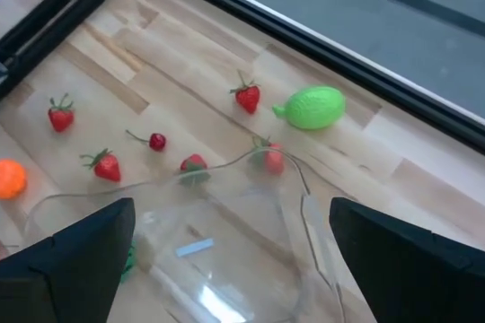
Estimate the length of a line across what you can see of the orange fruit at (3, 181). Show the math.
True span ≈ 5.0 cm
Endpoints: (3, 160), (3, 198)
Span in pixels = 198 − 160 = 38 px
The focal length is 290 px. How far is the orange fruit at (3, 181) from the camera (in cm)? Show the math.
Distance from the camera = focal length × true span ÷ span in pixels = 290 × 5.0 ÷ 38 = 38.2 cm
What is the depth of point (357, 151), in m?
0.35
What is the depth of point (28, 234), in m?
0.38
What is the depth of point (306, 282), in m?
0.31
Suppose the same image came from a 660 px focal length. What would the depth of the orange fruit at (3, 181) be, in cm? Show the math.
Distance from the camera = focal length × true span ÷ span in pixels = 660 × 5.0 ÷ 38 = 86.8 cm
